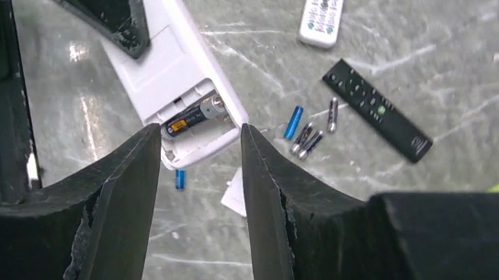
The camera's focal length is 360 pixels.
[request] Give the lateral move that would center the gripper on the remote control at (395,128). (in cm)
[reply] 22.8 right
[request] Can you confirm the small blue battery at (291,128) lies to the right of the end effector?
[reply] Yep.
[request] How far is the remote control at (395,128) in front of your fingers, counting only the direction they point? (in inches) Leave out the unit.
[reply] 6.5
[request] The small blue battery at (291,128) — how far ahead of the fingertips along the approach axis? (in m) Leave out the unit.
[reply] 0.164
